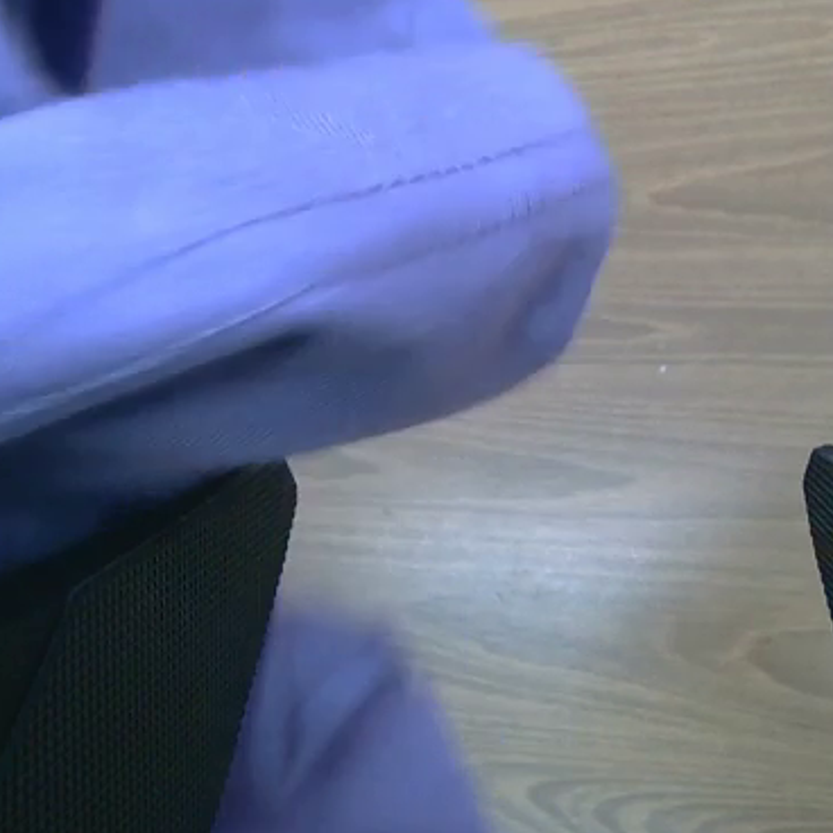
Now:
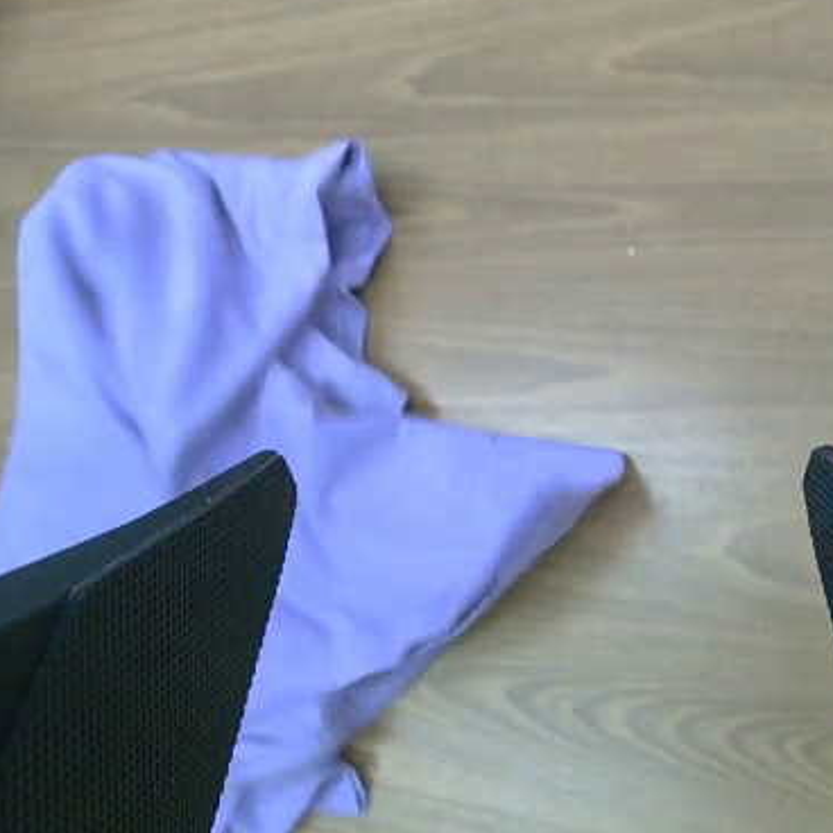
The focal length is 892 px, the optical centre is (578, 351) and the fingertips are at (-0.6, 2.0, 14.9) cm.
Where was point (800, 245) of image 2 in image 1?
[820, 369]
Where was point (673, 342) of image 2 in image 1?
[700, 455]
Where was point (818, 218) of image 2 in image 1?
out of view
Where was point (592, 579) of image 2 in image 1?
[618, 681]
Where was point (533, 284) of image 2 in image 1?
[569, 395]
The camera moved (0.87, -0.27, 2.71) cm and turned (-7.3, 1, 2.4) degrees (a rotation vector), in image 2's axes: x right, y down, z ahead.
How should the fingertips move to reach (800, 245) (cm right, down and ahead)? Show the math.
Match in image 1: (820, 369)
Lens distortion: small
With the camera's turn undone = (820, 369) rotated by (7.3, -1, -2.4) degrees = (803, 245)
Parallax in x = 803 - 800 = 3 px, too small to triangulate
Estimated depth: about 36.1 cm
Right of the camera = (x - centre x) * depth / focal length = (800 - 578) * 36.1 / 892 = 9.0 cm
Down from the camera = (y - centre y) * depth / focal length = (245 - 351) * 36.1 / 892 = -4.3 cm
Offset = (right, down, depth) - fingertips = (9.0, -4.3, 36.1) - (-0.6, 2.0, 14.9) = (9.6, -6.3, 21.2) cm
Between the fingers? no
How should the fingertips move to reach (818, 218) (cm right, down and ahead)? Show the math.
Match in image 1: out of view, so can't triangulate
Estimated depth: about 36.0 cm
Right of the camera = (x - centre x) * depth / focal length = (818 - 578) * 36.0 / 892 = 9.7 cm
Down from the camera = (y - centre y) * depth / focal length = (218 - 351) * 36.0 / 892 = -5.4 cm
Offset = (right, down, depth) - fingertips = (9.7, -5.4, 36.0) - (-0.6, 2.0, 14.9) = (10.3, -7.4, 21.1) cm
Between the fingers? no
